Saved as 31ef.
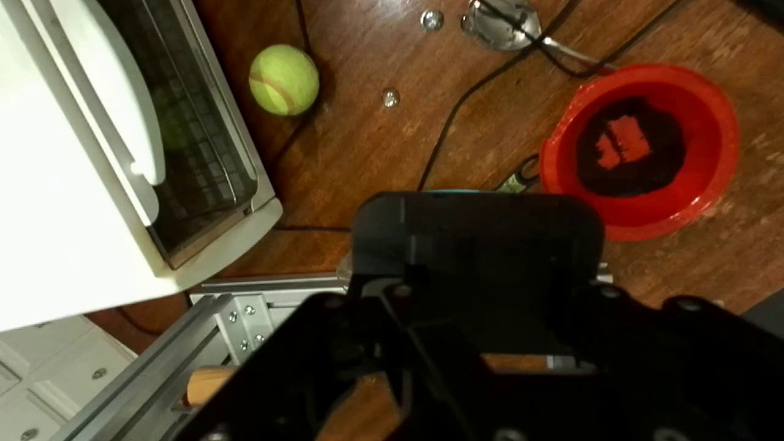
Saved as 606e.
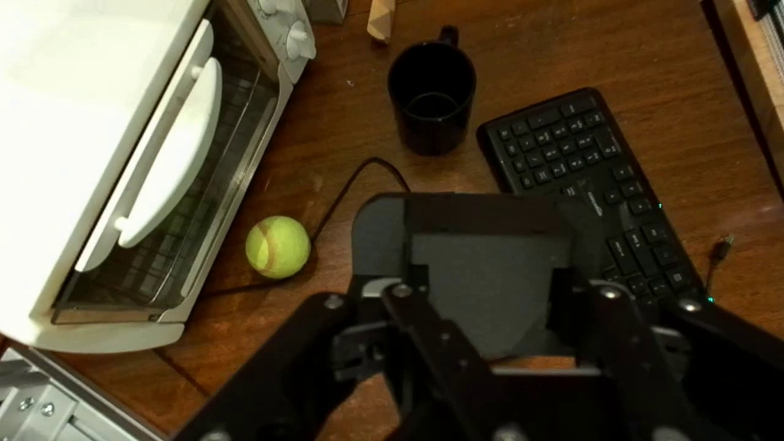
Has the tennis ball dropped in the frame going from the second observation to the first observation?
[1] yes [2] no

2

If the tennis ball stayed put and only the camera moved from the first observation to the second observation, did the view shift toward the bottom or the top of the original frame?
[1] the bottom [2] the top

2

